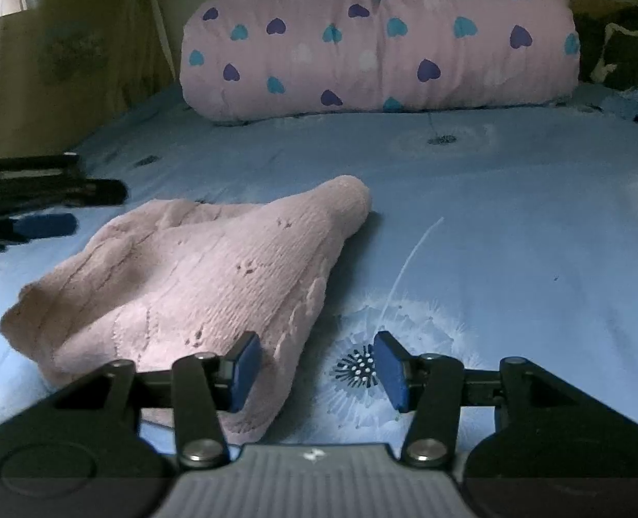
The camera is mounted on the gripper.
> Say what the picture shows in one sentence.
A black gripper with blue pads is held over a blue sheet near a crumpled pink cloth, with a heart-patterned pink pillow or bolster behind.
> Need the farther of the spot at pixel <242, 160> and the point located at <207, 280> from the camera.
spot at pixel <242, 160>
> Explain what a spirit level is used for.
A spirit level is used to check whether a surface is perfectly horizontal or vertical.
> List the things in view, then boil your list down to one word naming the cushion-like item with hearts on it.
Pillow
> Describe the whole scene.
A crumpled pale pink cloth lies on a blue sheet printed with a dandelion-like pattern. Behind it is a pink pillow or bolster decorated with purple, teal and white hearts. The dark jaws of a gripper with blue pads reach in from the bottom of the view.
